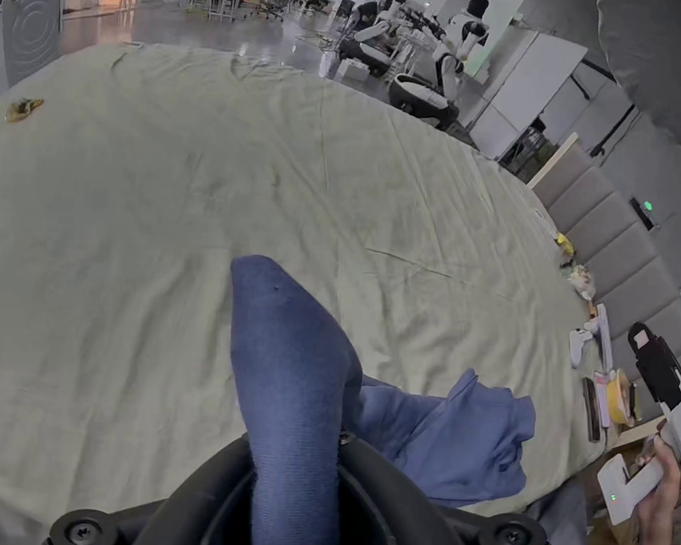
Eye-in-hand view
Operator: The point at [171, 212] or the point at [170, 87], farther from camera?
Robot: point at [170, 87]
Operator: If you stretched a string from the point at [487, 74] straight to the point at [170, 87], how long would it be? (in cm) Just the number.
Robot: 385.4
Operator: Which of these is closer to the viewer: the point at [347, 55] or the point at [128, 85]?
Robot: point at [128, 85]
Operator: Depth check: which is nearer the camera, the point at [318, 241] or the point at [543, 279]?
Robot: point at [318, 241]
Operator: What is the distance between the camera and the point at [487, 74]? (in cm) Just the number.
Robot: 278.0
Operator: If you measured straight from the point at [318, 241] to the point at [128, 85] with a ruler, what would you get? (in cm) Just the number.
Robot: 51.9
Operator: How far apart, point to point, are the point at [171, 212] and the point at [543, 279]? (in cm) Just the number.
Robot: 78.5
